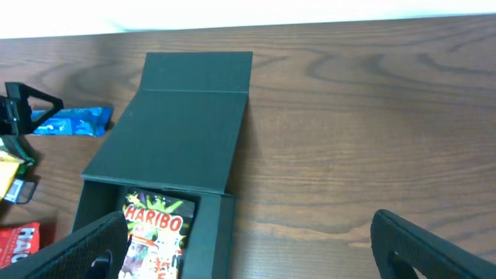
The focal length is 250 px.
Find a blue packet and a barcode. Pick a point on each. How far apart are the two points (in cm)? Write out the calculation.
Blue packet: at (83, 121), depth: about 41.5 cm
Barcode: at (12, 194), depth: about 41.0 cm
Difference across the image: about 16.5 cm
Depth difference = 41.5 - 41.0 = 0.5 cm
Total distance = sqrt(difference across the image^2 + depth difference^2) = sqrt(16.5^2 + 0.5^2) = 16.5 cm
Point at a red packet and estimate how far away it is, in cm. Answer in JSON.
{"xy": [19, 239], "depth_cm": 39.0}
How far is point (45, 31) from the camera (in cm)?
51.9
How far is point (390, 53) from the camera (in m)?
0.39
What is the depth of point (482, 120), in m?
0.35
